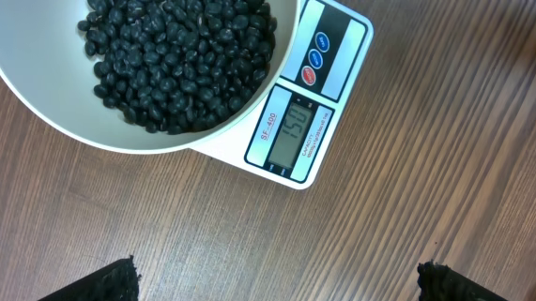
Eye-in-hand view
The range from the camera to the bowl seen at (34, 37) is 182 mm.
From where the picture was taken, the scale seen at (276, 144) is about 252 mm away.
Relative to where the gripper currently aims, the bowl lies 151 mm to the left and 64 mm up.
